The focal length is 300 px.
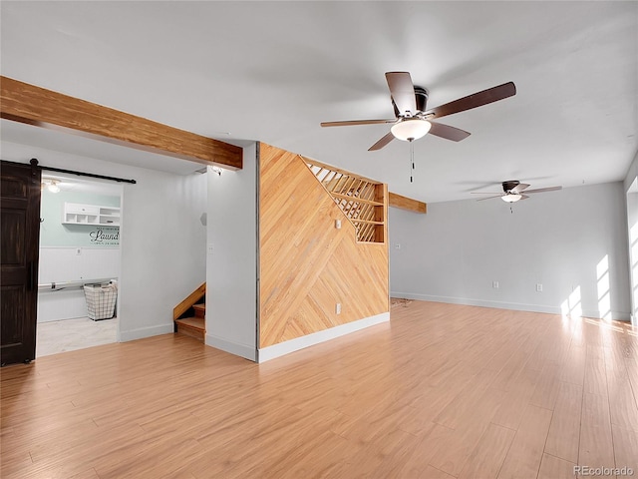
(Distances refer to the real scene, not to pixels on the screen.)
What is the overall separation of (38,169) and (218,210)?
1.97m

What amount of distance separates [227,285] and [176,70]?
91.0 inches

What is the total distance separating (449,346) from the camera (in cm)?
369

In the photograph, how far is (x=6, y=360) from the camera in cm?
312

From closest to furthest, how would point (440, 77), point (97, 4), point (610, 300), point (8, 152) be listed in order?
point (97, 4), point (440, 77), point (8, 152), point (610, 300)

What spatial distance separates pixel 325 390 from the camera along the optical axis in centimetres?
254

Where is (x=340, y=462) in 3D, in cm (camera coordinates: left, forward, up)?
(-12, 166, -122)

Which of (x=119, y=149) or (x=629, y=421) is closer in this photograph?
(x=629, y=421)

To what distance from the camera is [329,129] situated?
294 centimetres

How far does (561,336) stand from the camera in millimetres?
4172

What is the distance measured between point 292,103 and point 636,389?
3691 millimetres

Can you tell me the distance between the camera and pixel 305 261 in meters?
3.76

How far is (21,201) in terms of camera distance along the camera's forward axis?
324cm

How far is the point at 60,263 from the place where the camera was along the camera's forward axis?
5422 millimetres

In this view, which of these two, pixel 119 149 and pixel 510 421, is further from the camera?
pixel 119 149

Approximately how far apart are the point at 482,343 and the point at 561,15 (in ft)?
11.3

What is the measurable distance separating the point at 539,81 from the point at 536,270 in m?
5.01

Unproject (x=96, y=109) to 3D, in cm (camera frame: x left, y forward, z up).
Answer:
(178, 242, 104)

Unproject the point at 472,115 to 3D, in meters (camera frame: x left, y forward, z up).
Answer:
(-1.33, 2.62, 1.08)

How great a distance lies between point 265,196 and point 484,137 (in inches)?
94.4

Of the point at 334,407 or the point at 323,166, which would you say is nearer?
the point at 334,407

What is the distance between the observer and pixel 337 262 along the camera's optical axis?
13.9 feet

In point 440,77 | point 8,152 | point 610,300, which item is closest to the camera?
point 440,77
